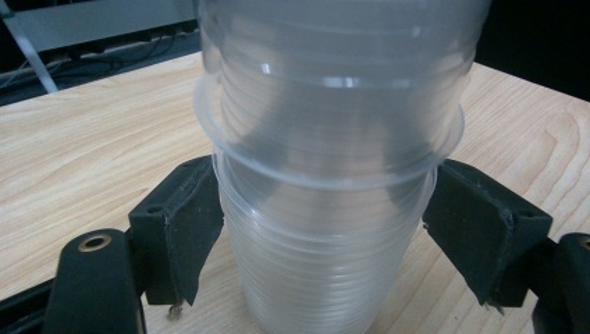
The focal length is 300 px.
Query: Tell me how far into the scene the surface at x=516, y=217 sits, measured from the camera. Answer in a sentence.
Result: The camera is separated from the surface at x=516, y=217 by 6.8 centimeters.
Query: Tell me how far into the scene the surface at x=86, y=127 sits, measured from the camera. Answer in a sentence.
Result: The camera is separated from the surface at x=86, y=127 by 26.2 centimeters.
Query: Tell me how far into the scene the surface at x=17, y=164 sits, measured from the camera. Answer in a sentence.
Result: The camera is separated from the surface at x=17, y=164 by 22.6 centimeters.
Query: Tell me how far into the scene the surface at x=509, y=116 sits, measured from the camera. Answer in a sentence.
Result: The camera is separated from the surface at x=509, y=116 by 28.4 centimeters.
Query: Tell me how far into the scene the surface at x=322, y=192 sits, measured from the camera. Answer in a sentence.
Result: The camera is separated from the surface at x=322, y=192 by 7.0 centimeters.
